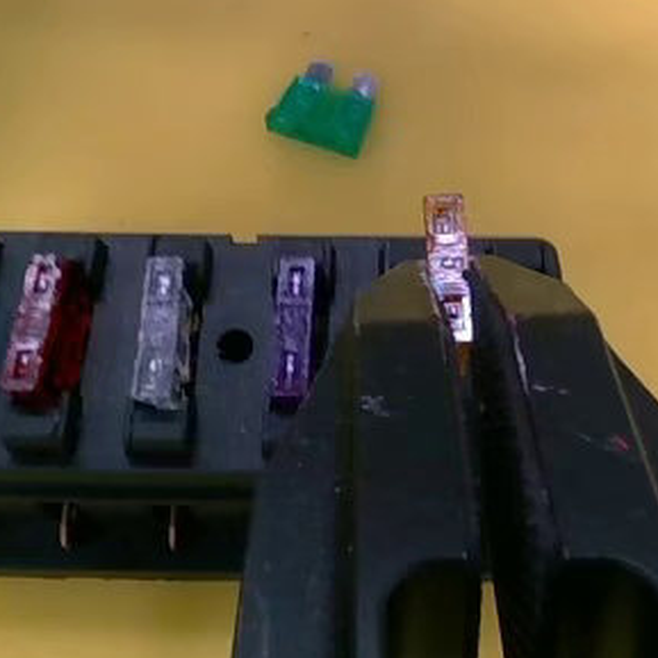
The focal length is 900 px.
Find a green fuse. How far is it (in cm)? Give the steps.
Position in the image: (317, 112)
Edge pixels: (286, 92), (370, 119)
Apparent size = √((370 − 286)² + (119 − 92)²) = 88 px
True size ≈ 1.7 cm
Distance = focal length × true size / apparent size = 900 × 1.7 / 88 = 17.4 cm
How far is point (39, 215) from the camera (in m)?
0.158
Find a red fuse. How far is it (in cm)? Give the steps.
Position in the image: (55, 306)
Edge pixels: (31, 411), (69, 261)
Apparent size = √((69 − 31)² + (411 − 261)²) = 155 px
True size ≈ 2.0 cm
Distance = focal length × true size / apparent size = 900 × 2.0 / 155 = 11.6 cm
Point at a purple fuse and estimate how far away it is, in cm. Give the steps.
Position in the image: (297, 269)
Edge pixels: (288, 411), (297, 258)
Apparent size = √((297 − 288)² + (411 − 258)²) = 153 px
True size ≈ 2.1 cm
Distance = focal length × true size / apparent size = 900 × 2.1 / 153 = 12.4 cm
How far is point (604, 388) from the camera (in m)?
0.071
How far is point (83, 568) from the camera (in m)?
0.124
